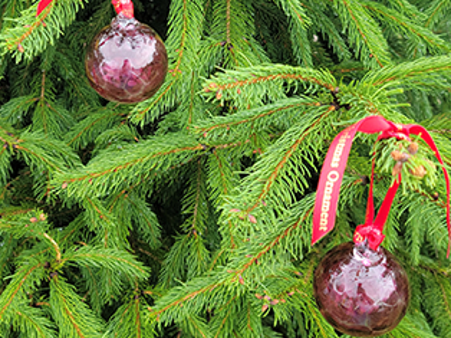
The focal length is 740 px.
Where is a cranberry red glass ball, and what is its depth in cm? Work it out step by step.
Pixel: (361, 289)
Edges: (322, 259), (400, 320)
Size in the image = sqrt((400 - 322)**2 + (320 - 259)**2) = 99 px
Real size ~ 6.4 cm
Depth = focal length * real size / size in the image = 740 * 6.4 / 99 = 47.8 cm
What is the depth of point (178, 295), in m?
0.62
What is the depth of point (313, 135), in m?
0.51
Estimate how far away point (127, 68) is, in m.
0.49
